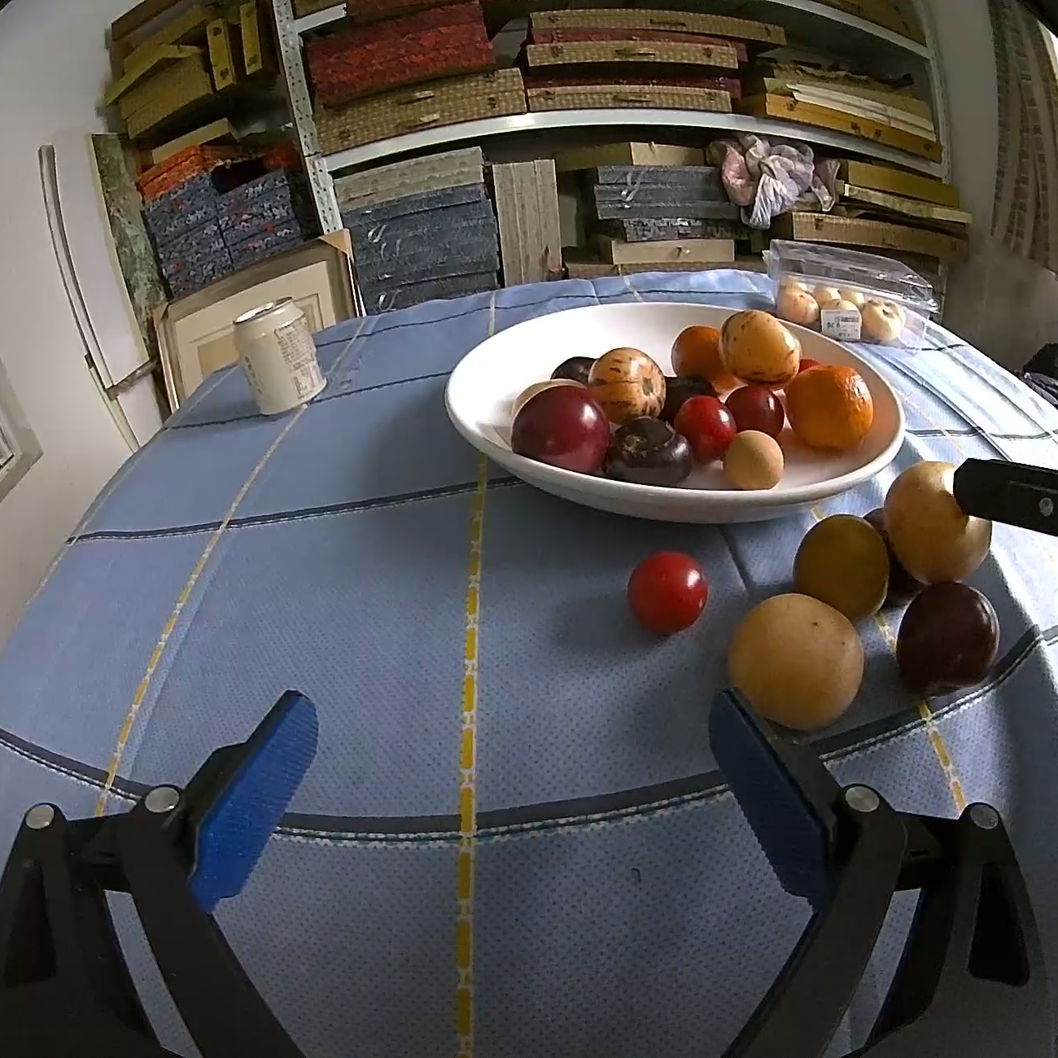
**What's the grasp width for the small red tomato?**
2.7 centimetres

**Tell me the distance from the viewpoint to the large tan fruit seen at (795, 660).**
12.2 centimetres

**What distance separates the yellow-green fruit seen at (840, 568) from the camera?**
14.3 centimetres

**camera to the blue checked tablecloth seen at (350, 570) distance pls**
21.7 centimetres

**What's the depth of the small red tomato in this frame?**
15.6 centimetres

